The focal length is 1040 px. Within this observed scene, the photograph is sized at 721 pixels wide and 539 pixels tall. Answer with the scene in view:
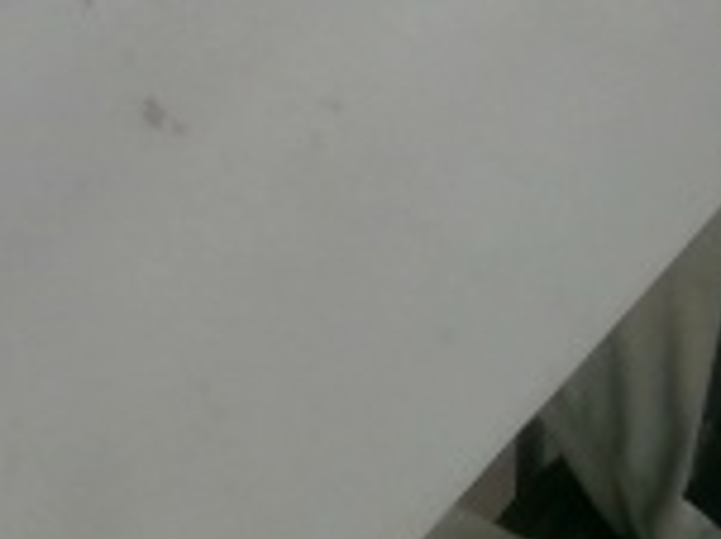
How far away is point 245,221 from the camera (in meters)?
0.339

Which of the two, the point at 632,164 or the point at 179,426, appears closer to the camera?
the point at 179,426

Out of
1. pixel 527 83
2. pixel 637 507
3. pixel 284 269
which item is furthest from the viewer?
pixel 637 507

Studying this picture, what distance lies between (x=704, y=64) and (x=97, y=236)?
214 mm

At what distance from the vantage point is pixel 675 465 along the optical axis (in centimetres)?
54.0

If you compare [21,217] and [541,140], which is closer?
[21,217]

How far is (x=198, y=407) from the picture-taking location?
1.096 feet

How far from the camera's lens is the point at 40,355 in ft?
1.048

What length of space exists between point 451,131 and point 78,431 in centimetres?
15.8

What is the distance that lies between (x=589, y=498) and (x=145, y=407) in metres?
0.344

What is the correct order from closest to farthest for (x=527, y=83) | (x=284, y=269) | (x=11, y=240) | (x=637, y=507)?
(x=11, y=240), (x=284, y=269), (x=527, y=83), (x=637, y=507)

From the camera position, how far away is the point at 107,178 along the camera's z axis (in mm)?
326

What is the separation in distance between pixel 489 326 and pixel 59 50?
0.169m

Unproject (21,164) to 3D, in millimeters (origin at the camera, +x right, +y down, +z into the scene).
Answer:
(-108, -34, 318)

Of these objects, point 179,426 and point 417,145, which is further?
point 417,145

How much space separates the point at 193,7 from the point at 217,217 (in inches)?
2.73

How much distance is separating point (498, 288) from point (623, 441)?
22.3cm

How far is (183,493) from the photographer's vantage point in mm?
333

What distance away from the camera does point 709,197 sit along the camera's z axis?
1.261ft

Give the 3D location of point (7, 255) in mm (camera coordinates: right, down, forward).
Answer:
(-112, -4, 316)

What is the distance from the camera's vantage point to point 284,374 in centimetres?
34.2

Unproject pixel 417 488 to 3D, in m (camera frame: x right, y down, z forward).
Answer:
(0.017, 0.072, 0.355)

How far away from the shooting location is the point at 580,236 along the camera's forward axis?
372 millimetres
